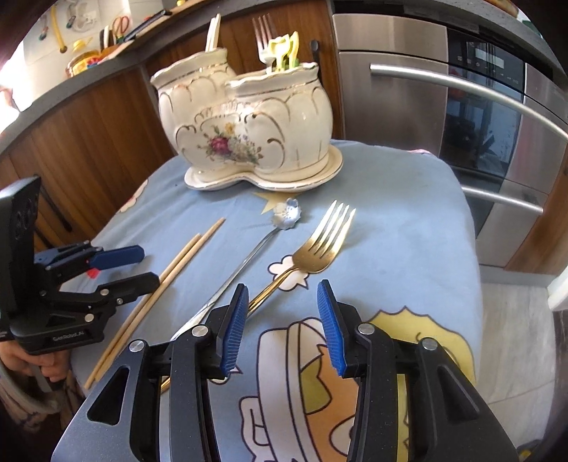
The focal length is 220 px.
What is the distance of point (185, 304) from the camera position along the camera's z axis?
0.15m

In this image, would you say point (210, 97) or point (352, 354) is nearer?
point (352, 354)

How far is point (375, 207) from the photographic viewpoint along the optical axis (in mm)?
180

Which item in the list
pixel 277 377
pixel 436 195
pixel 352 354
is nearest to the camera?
pixel 352 354

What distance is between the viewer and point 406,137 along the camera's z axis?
0.35m

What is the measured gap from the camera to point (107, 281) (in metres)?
0.18

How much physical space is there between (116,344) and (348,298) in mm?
187

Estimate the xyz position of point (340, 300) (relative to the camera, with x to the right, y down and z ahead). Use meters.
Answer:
(0.036, 0.042, 0.132)

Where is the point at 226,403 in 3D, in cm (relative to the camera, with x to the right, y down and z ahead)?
(-3.3, 9.8, 9.6)

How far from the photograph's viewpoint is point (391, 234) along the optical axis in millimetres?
158

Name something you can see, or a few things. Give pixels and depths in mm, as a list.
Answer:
- blue cartoon-print cloth (408, 231): 156 mm
- steel oven (443, 106): 268 mm
- silver flower-headed spoon (287, 215): 187 mm
- gold fork (315, 248): 163 mm
- white floral double utensil holder (245, 124): 154 mm

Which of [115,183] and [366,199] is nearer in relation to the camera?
[366,199]

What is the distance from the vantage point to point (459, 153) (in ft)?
1.04

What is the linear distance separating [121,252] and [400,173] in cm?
29.6

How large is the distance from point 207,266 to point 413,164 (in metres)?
0.24

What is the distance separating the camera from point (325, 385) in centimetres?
9.7

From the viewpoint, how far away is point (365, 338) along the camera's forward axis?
72mm

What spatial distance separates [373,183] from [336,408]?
192 mm
